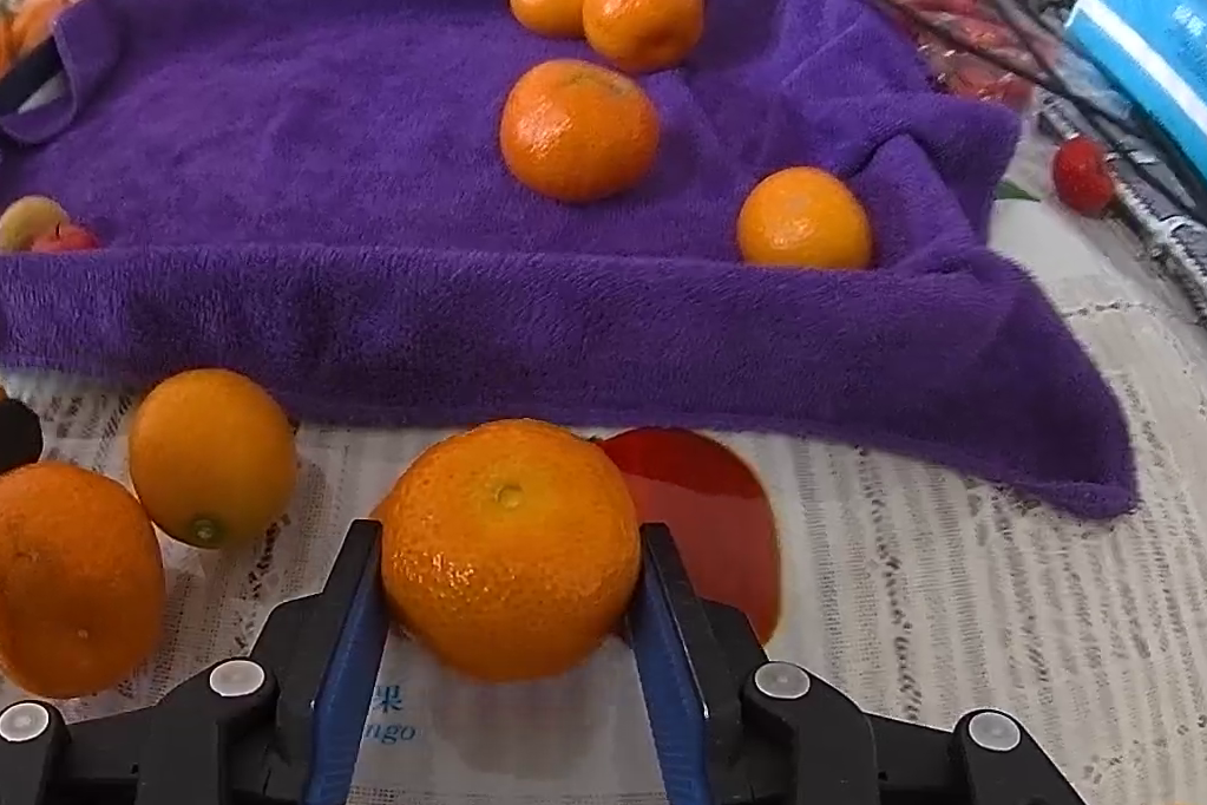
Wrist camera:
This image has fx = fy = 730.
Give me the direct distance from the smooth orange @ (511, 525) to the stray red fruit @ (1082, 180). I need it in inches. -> 9.3 inches
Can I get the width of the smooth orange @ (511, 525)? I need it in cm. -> 3.8 centimetres
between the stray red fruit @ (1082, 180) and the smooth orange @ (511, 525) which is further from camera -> the stray red fruit
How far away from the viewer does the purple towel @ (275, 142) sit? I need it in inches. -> 9.1 inches
